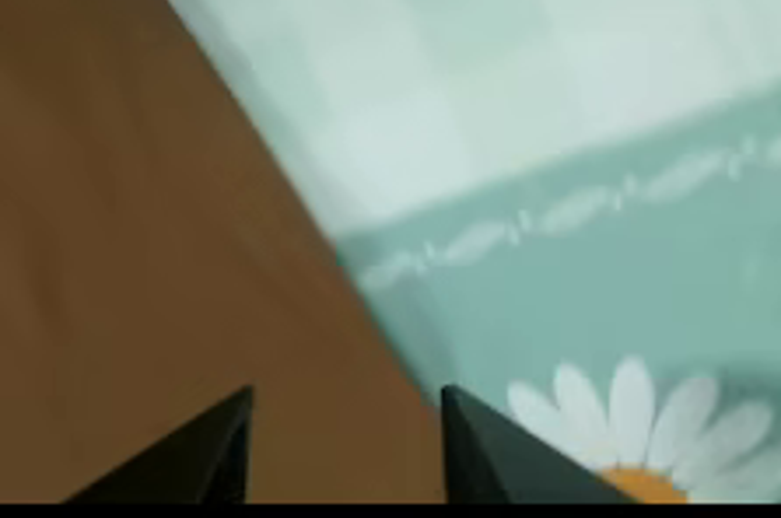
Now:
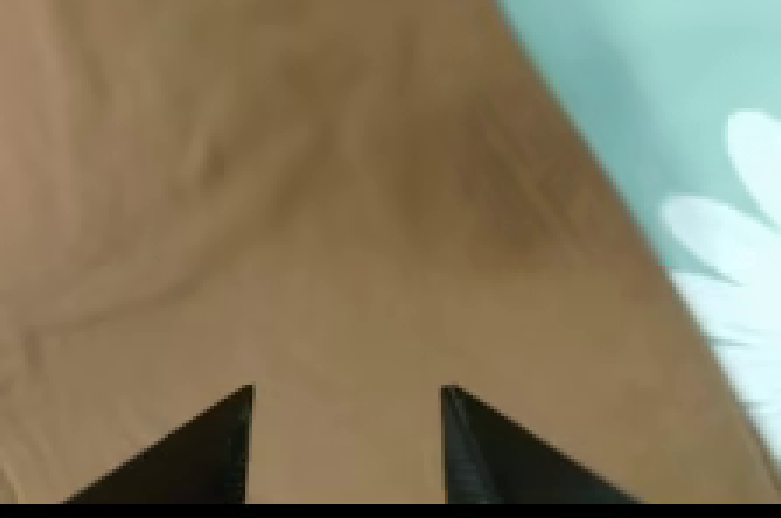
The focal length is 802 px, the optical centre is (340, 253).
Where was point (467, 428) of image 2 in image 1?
on the gripper
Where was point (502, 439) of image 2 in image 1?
on the gripper
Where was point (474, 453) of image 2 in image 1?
on the gripper
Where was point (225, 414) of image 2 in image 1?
on the gripper
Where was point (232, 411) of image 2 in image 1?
on the gripper
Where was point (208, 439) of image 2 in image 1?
on the gripper
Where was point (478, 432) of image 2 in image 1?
on the gripper
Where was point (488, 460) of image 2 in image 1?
on the gripper
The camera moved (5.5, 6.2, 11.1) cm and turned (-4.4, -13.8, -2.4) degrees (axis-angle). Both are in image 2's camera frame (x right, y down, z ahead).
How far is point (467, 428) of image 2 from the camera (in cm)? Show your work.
Match in image 1: it moves with the camera, so can't triangulate
Depth ≈ 16.9 cm
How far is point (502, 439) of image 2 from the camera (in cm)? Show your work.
Match in image 1: it moves with the camera, so can't triangulate
Depth ≈ 16.1 cm
